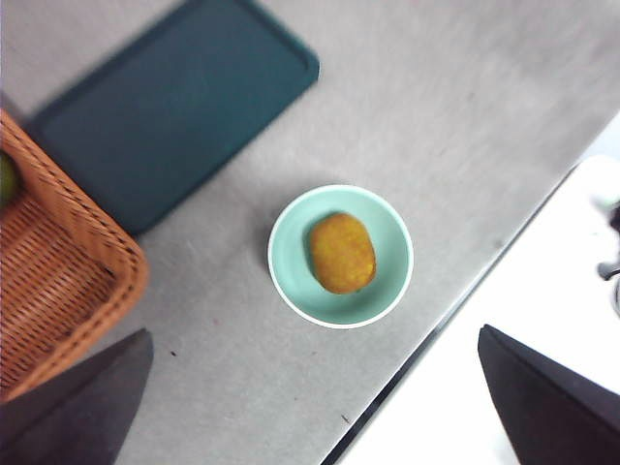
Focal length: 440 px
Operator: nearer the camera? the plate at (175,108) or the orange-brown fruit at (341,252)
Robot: The orange-brown fruit
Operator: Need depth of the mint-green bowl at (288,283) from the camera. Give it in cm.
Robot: 39.4cm
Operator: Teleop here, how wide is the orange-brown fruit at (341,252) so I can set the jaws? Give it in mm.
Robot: 54mm
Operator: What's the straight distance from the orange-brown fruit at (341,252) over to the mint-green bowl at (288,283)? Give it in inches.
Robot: 2.3in
